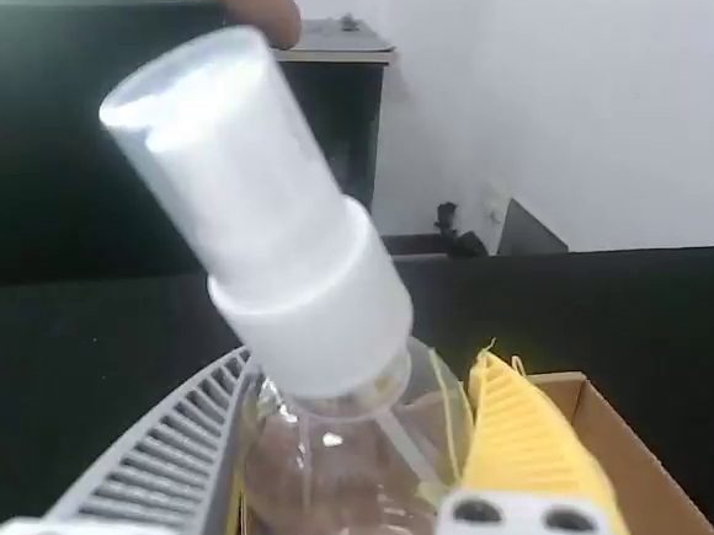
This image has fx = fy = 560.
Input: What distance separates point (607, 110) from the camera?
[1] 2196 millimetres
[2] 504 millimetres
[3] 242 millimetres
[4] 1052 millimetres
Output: 4
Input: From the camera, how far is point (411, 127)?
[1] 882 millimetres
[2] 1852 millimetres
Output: 2
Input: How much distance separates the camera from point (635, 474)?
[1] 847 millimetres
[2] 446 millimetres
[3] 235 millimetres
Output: 3
